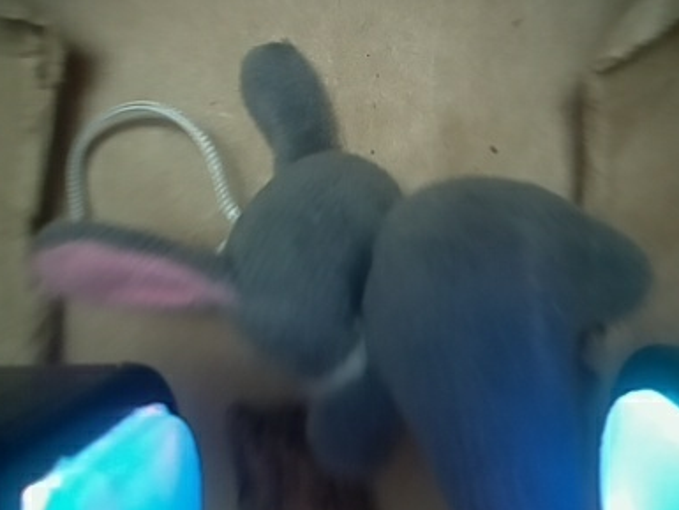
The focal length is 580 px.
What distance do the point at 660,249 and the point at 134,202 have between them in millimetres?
101

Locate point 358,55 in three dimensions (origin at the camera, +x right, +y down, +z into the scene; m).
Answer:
(0.004, -0.038, 0.108)

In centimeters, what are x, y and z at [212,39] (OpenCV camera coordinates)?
(-2.4, -4.0, 10.7)

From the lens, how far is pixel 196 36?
0.350 feet

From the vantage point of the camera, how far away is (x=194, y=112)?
0.354 feet

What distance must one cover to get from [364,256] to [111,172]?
5.5 centimetres

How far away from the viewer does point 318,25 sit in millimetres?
107

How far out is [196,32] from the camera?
10.7 cm

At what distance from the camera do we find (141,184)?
10.9cm

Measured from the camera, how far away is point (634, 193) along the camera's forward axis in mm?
107

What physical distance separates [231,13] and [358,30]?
24 millimetres

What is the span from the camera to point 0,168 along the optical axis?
106mm

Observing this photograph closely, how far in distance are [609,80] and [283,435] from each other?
8.9cm

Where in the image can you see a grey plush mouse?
(443, 297)

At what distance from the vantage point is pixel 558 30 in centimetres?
10.7
